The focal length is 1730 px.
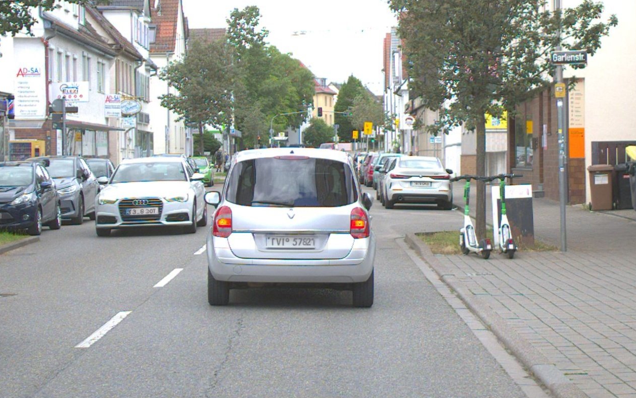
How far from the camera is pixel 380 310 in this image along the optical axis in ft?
54.6

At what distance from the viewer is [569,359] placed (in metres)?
13.0

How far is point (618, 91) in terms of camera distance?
1721 inches

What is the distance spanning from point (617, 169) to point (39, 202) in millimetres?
14198

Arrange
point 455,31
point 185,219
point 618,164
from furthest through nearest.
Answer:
point 618,164, point 185,219, point 455,31

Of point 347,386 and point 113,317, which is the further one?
point 113,317

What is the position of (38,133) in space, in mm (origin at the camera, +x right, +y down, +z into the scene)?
(-9668, -2236, 59645)

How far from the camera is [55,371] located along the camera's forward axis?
40.3 feet

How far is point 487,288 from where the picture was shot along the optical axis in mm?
19844

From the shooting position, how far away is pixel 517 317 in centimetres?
1615

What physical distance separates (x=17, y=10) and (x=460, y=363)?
17208 millimetres

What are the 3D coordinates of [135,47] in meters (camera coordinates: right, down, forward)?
(-8.38, -6.93, 79.52)

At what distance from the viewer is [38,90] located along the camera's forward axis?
196 feet

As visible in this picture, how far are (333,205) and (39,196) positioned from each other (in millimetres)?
17869

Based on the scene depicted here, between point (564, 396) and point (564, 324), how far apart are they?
14.3ft

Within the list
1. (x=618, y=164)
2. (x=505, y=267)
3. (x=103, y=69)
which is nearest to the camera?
(x=505, y=267)

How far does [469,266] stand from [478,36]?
610cm

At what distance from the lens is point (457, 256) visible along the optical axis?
1002 inches

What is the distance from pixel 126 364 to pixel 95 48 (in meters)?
56.7

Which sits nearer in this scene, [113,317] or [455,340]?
[455,340]

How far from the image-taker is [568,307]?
1725 centimetres

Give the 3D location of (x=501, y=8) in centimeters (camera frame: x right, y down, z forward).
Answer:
(288, -297, 2726)

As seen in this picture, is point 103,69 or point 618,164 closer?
point 618,164
